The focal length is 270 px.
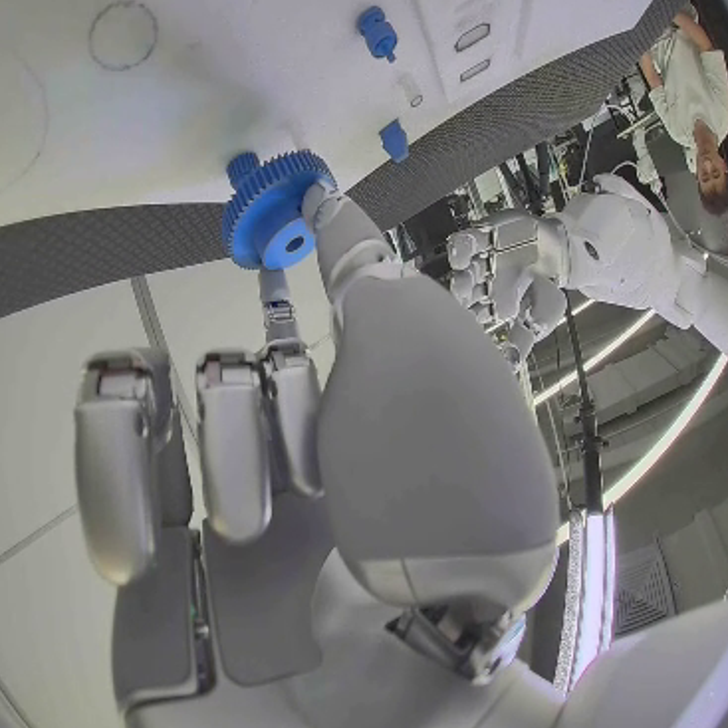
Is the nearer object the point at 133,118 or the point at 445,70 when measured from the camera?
the point at 133,118

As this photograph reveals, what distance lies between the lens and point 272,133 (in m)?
0.13

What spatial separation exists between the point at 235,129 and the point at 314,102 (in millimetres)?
48

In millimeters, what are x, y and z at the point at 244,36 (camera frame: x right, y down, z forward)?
(-45, -101, 65)

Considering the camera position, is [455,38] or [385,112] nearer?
[455,38]

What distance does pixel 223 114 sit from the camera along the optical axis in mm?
96

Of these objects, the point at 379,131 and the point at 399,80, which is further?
the point at 379,131

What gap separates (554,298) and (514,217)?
0.221ft

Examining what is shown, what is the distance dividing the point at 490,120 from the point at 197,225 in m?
0.34

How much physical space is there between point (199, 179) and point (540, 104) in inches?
15.78

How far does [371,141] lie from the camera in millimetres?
196

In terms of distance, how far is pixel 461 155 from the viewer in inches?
13.32

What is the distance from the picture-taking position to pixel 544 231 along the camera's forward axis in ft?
0.66

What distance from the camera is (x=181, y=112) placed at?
80 millimetres

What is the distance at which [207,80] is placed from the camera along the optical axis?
7.4 centimetres

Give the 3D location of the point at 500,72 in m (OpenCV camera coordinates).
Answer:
(0.116, -0.181, 0.147)

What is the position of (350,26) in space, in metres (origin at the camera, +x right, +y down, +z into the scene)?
(-0.003, -0.122, 0.082)

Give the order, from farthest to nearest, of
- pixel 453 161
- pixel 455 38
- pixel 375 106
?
pixel 453 161
pixel 375 106
pixel 455 38

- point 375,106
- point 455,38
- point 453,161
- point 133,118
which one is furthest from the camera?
point 453,161

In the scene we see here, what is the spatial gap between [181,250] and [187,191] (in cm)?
9.0

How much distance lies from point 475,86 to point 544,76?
12.9 cm

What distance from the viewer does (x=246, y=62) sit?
77mm

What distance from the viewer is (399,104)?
0.521ft
